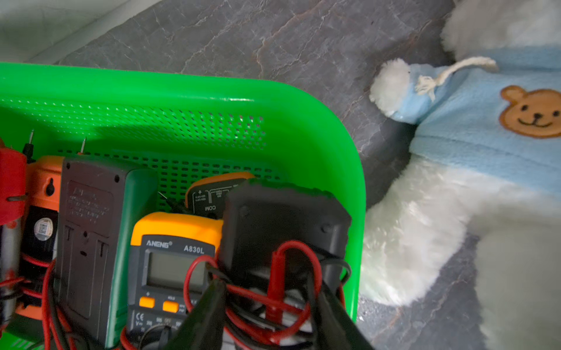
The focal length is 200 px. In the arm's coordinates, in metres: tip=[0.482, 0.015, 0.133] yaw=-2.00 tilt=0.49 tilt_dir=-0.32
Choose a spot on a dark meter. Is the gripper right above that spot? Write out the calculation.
Dark meter: pixel (282, 218)
Where the gripper would land: (271, 287)
Gap right in the image ≈ 0.005 m
Gap up in the image ≈ 0.030 m
Image right, in the arm's axes = (cos(yaw), sin(yaw)) = (cos(-2.00), sin(-2.00)) = (-0.416, -0.909)
Image up, in the arm's axes = (-sin(yaw), cos(yaw)) = (0.909, -0.416)
Move = gap right * image right + gap up * image up = 0.005 * (-0.416, -0.909) + 0.030 * (0.909, -0.416) = (0.025, -0.017) m
Goal = tip + move = (0.482, 0.015) + (0.025, -0.017) = (0.507, -0.002) m
Length of the move = sqrt(0.025^2 + (-0.017)^2) = 0.030 m
Lined up (within 0.02 m)? 0.030 >= 0.02, so no
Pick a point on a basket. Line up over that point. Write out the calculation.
Basket: pixel (303, 99)
Where the gripper would land: (271, 287)
Gap right in the image ≈ 0.017 m
Gap up in the image ≈ 0.093 m
Image right, in the arm's axes = (cos(yaw), sin(yaw)) = (cos(-2.00), sin(-2.00)) = (-0.416, -0.909)
Image up, in the arm's axes = (-sin(yaw), cos(yaw)) = (0.909, -0.416)
Move = gap right * image right + gap up * image up = 0.017 * (-0.416, -0.909) + 0.093 * (0.909, -0.416) = (0.077, -0.054) m
Goal = tip + move = (0.482, 0.015) + (0.077, -0.054) = (0.559, -0.039) m
Length of the move = sqrt(0.077^2 + (-0.054)^2) = 0.094 m
Lined up already (within 0.02 m)? 0.094 >= 0.02, so no
